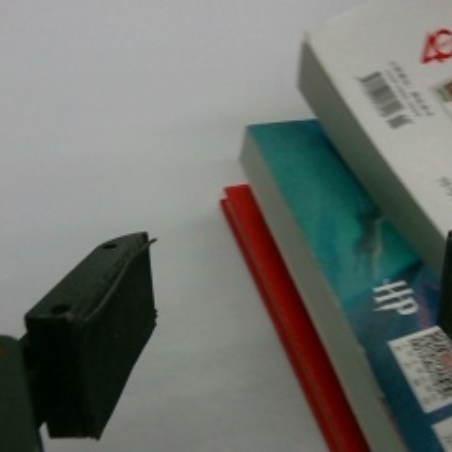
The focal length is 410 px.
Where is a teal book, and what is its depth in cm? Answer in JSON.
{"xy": [338, 226], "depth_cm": 13.8}
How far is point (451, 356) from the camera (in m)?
0.116
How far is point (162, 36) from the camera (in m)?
0.281
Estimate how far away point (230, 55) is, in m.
0.281
